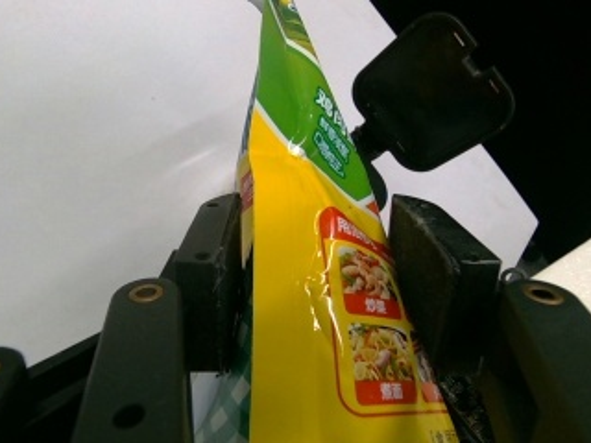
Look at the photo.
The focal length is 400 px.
From the camera, how far is the surface at x=440, y=34? Roughly is fine.
around 21 cm
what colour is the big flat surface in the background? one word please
white
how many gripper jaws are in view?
two jaws
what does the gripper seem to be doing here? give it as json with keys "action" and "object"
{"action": "gripping", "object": "yellow and green food packet"}
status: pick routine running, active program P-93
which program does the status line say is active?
the active program is P-93.
